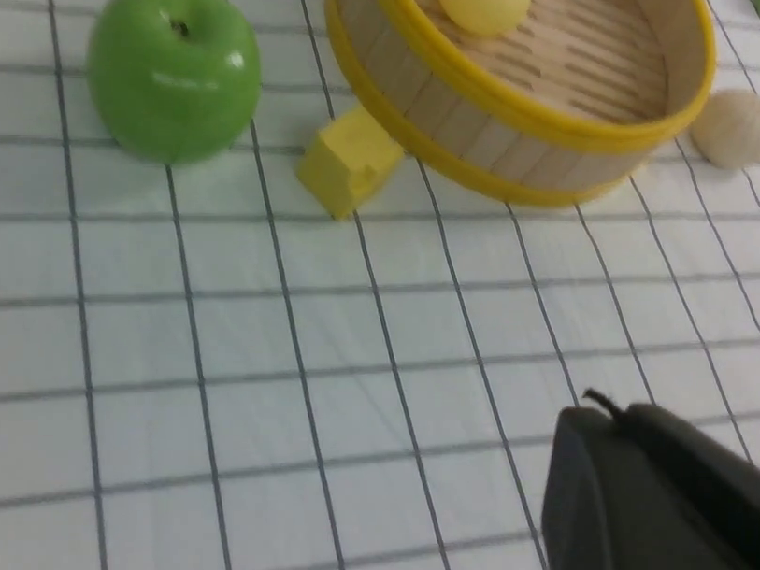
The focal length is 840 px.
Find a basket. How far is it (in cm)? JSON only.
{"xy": [537, 109], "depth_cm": 40.6}
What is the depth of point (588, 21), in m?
0.511
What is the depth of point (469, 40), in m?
0.468
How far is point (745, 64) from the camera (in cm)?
59.8
